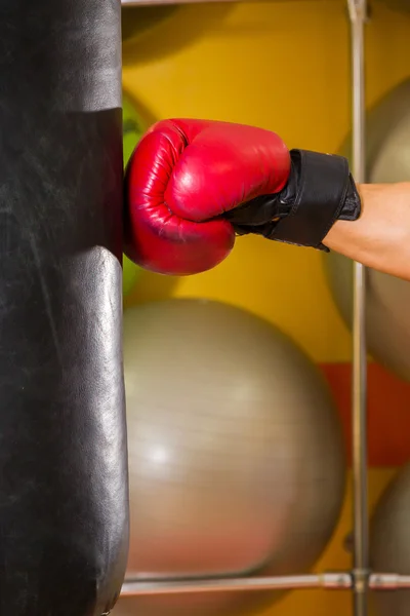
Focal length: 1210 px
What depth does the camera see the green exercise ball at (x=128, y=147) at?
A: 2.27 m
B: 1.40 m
A
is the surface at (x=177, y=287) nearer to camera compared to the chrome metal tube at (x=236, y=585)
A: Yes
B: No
B
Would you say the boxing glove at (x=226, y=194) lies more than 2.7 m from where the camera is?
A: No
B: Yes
A
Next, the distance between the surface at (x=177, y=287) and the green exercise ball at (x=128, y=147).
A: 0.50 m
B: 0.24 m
A
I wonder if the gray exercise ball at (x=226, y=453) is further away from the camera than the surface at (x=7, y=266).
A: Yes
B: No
A
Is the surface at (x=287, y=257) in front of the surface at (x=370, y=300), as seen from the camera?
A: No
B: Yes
A
